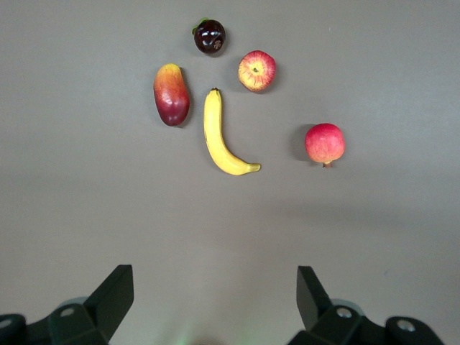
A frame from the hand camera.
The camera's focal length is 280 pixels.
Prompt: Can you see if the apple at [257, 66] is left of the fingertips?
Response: no

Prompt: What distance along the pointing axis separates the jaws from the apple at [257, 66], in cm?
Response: The apple at [257, 66] is 36.9 centimetres ahead.

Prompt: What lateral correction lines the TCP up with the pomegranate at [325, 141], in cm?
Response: 18.3 centimetres right or so.

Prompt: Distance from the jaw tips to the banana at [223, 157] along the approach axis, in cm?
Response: Still 41.8 centimetres.

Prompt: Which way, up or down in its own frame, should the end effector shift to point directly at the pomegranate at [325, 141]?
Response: Go up.

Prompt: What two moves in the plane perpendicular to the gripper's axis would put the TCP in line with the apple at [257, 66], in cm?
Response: To center the apple at [257, 66] on the tool axis, the gripper moves 5.6 centimetres right and 23.2 centimetres up.

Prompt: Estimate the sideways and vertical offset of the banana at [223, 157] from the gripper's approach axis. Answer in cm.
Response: It's 0.9 centimetres left and 6.3 centimetres up in the gripper's frame.

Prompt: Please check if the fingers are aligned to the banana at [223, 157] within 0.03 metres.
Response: no

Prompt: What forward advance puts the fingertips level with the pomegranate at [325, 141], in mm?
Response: I'd say 364 millimetres.

